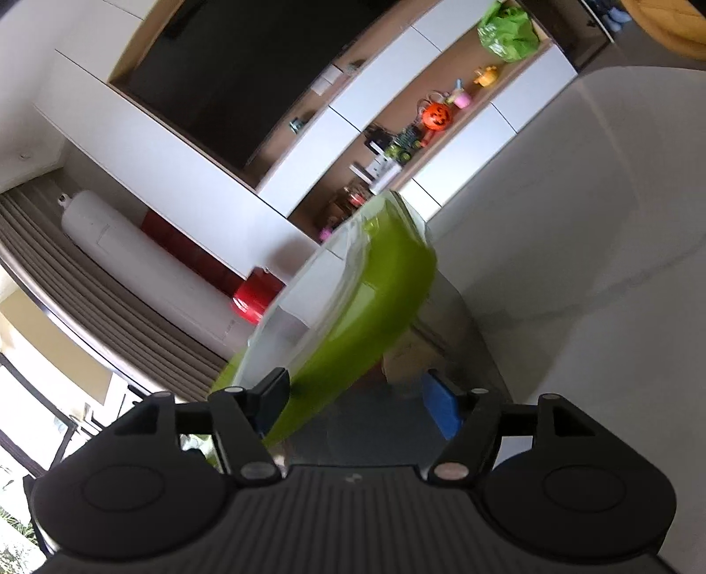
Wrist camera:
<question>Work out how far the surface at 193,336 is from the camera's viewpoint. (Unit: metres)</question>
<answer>1.79 m.</answer>
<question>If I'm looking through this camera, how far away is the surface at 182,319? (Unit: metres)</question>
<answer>1.72 m.</answer>
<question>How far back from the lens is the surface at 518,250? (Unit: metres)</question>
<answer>0.30 m.</answer>
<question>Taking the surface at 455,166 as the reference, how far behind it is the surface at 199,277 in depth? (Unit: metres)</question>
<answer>0.34 m.</answer>
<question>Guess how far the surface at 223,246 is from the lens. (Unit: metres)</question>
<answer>1.70 m.</answer>
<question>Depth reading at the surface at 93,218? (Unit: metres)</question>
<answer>1.37 m.</answer>
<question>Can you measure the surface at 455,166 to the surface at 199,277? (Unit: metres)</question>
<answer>1.59 m.</answer>
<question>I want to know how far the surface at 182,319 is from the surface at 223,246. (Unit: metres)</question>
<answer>0.50 m.</answer>
